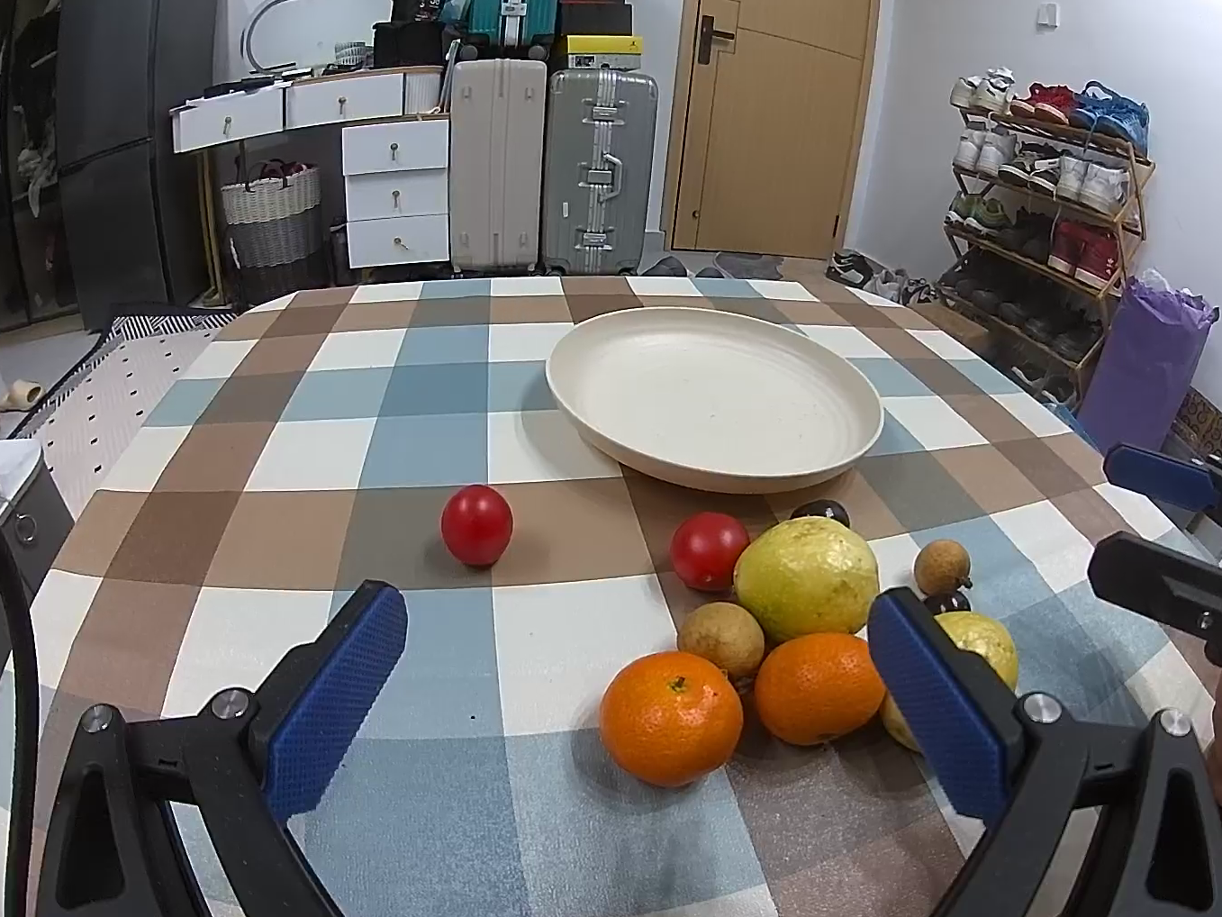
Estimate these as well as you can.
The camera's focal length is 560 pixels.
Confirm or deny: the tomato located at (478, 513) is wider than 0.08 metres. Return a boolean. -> false
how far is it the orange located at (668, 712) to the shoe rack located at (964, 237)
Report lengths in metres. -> roughly 2.091 metres
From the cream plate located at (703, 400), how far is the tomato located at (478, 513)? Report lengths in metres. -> roughly 0.195 metres
